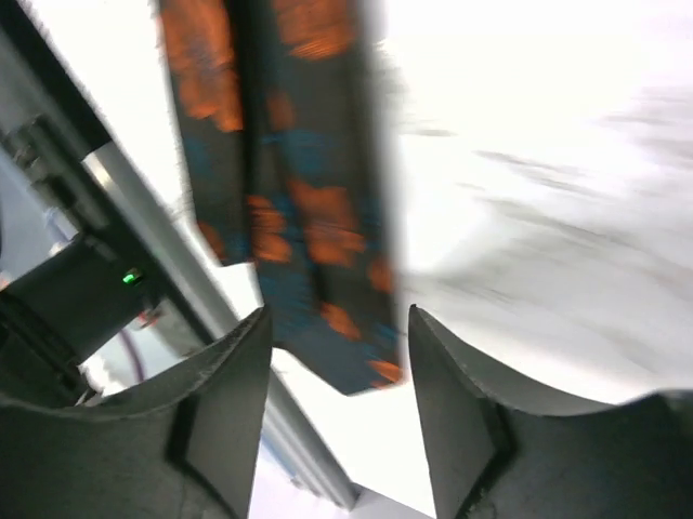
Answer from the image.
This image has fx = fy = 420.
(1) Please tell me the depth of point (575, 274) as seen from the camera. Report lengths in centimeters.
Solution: roughly 12.3 cm
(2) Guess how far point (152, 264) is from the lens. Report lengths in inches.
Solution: roughly 10.8 in
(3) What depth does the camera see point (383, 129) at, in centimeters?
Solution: roughly 12.6 cm
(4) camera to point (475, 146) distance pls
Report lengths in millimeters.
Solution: roughly 114 mm
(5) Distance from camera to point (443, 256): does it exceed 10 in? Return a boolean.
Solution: false
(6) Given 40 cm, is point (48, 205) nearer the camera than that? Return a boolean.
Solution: true
